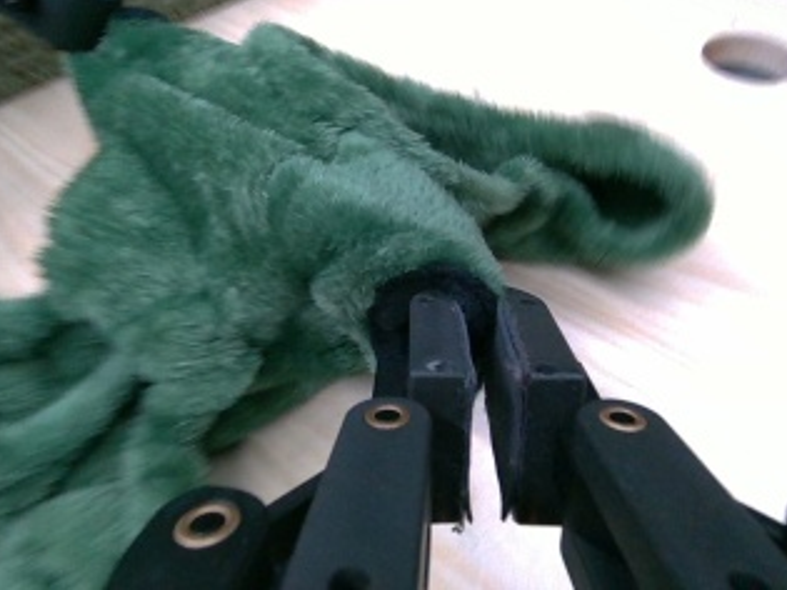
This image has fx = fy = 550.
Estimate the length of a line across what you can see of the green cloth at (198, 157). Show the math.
Actual span: about 13.2 cm
Endpoints: (120, 23), (328, 380)
Span in the image = sqrt((328 - 120)^2 + (380 - 23)^2) = 413 px
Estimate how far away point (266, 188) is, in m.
0.117
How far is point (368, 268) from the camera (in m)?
0.106
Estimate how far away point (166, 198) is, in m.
0.138
